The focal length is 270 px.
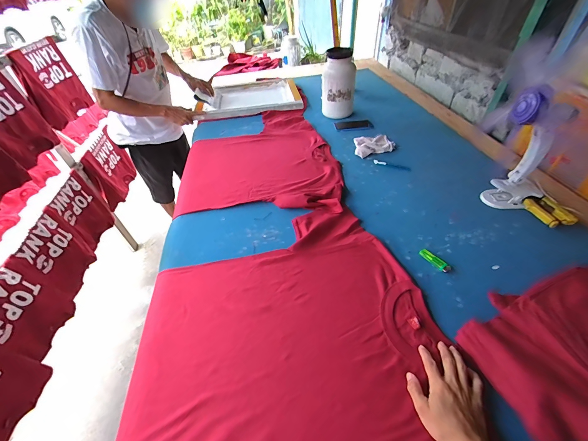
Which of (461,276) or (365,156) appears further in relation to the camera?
(365,156)

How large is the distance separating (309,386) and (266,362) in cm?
9.1

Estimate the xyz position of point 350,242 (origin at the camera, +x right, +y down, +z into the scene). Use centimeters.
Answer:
(15.1, 5.8, 71.4)

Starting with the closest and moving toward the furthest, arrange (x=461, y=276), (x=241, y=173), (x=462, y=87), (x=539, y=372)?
(x=539, y=372) → (x=461, y=276) → (x=241, y=173) → (x=462, y=87)

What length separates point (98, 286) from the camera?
5.564ft

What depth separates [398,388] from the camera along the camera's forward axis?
46.3cm

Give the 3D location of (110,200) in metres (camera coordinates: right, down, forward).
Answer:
(-1.134, -0.124, 1.636)

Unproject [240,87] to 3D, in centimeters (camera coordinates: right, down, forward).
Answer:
(-32.0, -80.4, 159.6)

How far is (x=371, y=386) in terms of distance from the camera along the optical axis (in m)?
0.470

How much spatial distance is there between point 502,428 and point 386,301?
25.7 cm

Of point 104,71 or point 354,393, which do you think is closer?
point 354,393

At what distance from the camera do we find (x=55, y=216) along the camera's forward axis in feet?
3.960

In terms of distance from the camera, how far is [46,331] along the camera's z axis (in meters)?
1.039

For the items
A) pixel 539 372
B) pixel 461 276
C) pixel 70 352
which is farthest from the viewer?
pixel 70 352

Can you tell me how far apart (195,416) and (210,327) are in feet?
0.510

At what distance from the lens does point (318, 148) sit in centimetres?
106.5

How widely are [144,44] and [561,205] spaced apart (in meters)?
1.642

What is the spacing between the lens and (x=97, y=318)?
1636 mm

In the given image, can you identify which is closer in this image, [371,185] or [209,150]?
[371,185]

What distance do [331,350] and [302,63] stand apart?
2.084 meters

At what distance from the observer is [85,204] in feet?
4.603

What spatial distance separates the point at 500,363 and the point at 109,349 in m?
1.927

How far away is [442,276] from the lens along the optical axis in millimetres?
621
